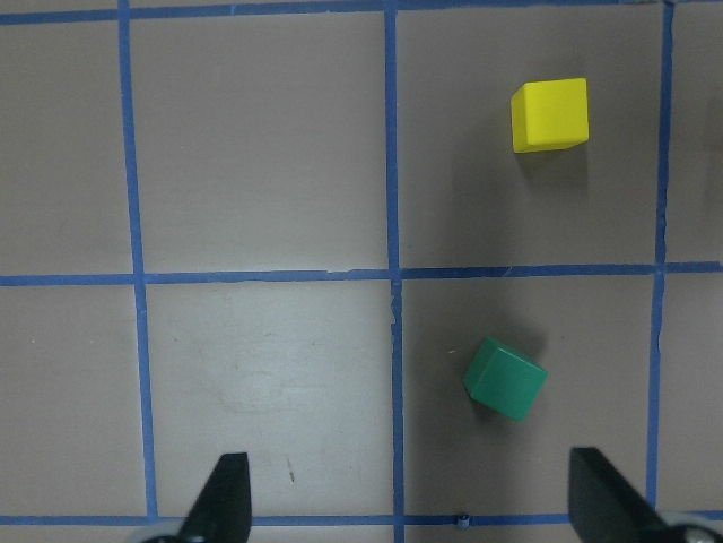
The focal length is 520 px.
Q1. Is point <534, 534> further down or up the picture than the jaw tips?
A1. down

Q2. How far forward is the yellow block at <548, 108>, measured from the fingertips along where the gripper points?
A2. 28 centimeters

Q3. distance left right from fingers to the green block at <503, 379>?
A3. 10 centimeters right

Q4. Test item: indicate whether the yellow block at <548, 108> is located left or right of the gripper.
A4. right

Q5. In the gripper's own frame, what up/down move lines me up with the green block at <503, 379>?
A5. 6 centimeters down

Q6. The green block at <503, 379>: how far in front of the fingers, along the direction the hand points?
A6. 27 centimeters

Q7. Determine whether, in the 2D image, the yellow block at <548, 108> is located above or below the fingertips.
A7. above

